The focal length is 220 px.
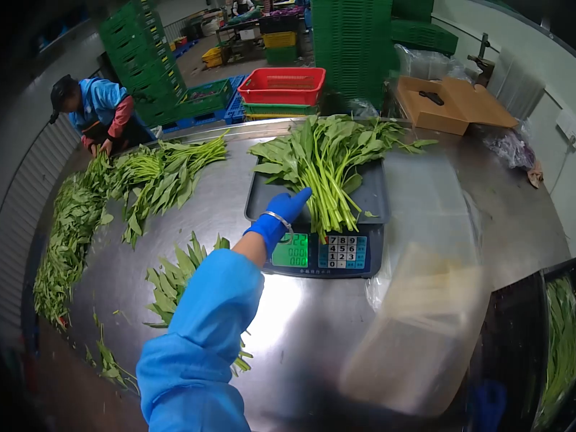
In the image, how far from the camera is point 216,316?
0.676ft

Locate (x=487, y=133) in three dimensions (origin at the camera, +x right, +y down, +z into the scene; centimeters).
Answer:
(96.1, -41.0, 68.5)

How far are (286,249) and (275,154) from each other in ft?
0.82

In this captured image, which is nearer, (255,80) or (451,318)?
(451,318)

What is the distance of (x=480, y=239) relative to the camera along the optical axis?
1.632ft

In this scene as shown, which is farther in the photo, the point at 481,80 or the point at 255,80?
the point at 255,80

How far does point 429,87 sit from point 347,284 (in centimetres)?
116.0

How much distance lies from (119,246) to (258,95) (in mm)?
1324

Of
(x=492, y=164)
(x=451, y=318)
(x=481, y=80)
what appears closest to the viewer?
(x=451, y=318)

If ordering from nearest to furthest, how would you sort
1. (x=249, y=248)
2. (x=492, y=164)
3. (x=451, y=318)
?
(x=249, y=248) → (x=451, y=318) → (x=492, y=164)

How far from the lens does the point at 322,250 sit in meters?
0.51

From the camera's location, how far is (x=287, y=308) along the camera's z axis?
2.359 ft

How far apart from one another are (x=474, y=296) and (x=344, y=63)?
1952 millimetres

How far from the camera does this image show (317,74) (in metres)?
1.50

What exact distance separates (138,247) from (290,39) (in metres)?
3.80

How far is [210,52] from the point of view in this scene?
3.91 m

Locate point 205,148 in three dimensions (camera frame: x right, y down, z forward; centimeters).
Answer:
(-33.5, -27.0, 81.9)

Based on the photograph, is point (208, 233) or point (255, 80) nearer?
point (208, 233)

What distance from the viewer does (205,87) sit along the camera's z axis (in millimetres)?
2549

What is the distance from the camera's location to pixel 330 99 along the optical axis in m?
1.78

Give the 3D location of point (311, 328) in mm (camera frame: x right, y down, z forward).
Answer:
(52, 272, 482)

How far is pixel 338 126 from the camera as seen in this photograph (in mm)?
485

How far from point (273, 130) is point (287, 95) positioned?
0.71 m
